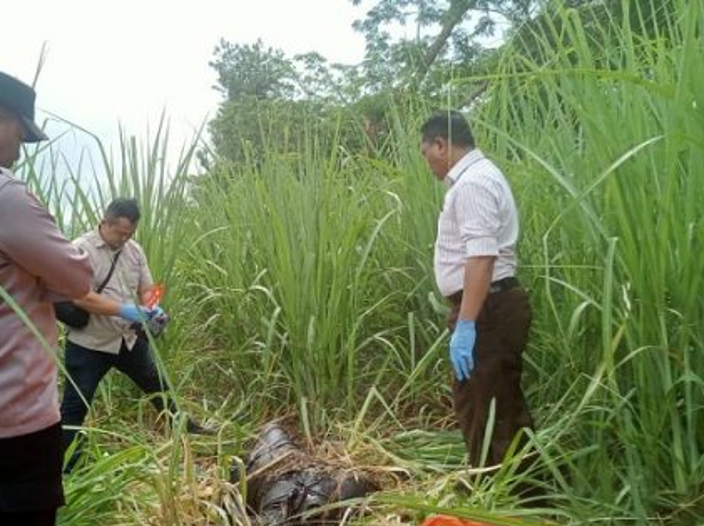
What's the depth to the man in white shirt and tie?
3.85 m from the camera.

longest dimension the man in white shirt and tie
1.35 m end to end.

